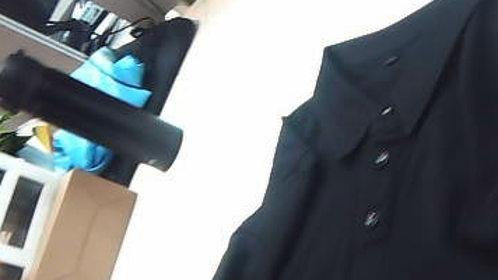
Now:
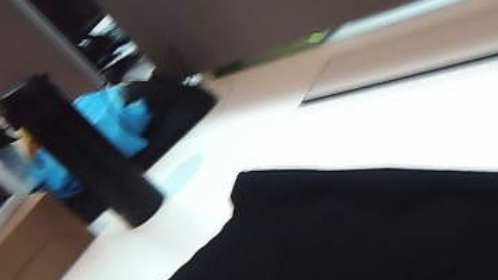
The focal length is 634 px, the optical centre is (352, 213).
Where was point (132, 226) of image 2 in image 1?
[164, 169]
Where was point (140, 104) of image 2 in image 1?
[128, 58]
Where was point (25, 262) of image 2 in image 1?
[83, 239]
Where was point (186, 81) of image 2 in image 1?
[164, 19]
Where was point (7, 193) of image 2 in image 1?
[40, 184]
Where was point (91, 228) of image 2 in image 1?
[131, 188]
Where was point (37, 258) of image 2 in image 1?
[91, 232]
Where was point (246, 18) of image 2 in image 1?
out of view
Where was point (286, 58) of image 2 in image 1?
out of view
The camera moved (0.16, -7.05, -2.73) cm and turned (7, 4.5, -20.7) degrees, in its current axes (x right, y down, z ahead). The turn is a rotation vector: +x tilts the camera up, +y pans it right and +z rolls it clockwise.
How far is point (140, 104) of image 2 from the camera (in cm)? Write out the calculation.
Same point in image 1: (128, 58)
Lens distortion: small
Without the rotation = (128, 58) rotated by (-7, -4.5, 20.7) degrees = (135, 56)
Shift in y = 56 − 104 = -48 px
Pixels from centre = 56 − 213 = -157 px
Depth = (focal length × move down − pixels from centre × move ahead) ÷ shift = (634 × (-7.05) − (-157) × (-2.73)) ÷ (-48) = (-4469.7 − 428.61) ÷ (-48) = -4898.31 ÷ (-48) = 102.0 cm
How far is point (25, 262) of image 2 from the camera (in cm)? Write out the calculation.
Same point in image 1: (83, 239)
Lens distortion: small
Without the rotation = (83, 239) rotated by (-7, -4.5, 20.7) degrees = (17, 208)
Shift in y = 208 − 262 = -54 px
Pixels from centre = 208 − 213 = -5 px
Depth = (focal length × move down − pixels from centre × move ahead) ÷ shift = (634 × (-7.05) − (-5) × (-2.73)) ÷ (-54) = (-4469.7 − 13.65) ÷ (-54) = -4483.35 ÷ (-54) = 83.0 cm
